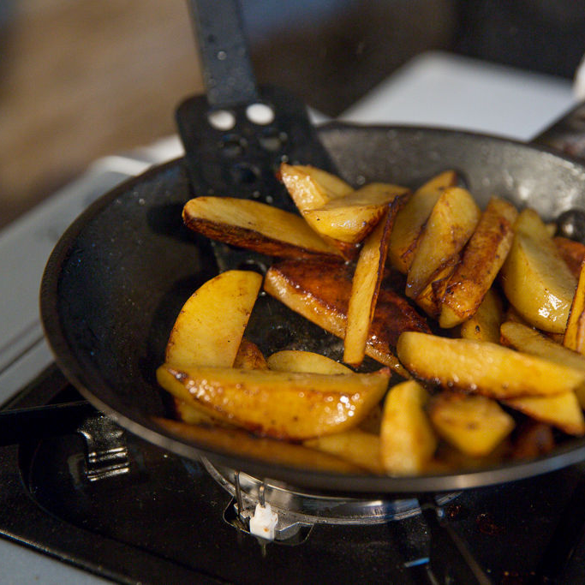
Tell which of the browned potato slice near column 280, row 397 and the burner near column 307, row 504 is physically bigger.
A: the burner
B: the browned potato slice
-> A
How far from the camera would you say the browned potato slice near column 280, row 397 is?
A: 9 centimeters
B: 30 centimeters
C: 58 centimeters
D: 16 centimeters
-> B
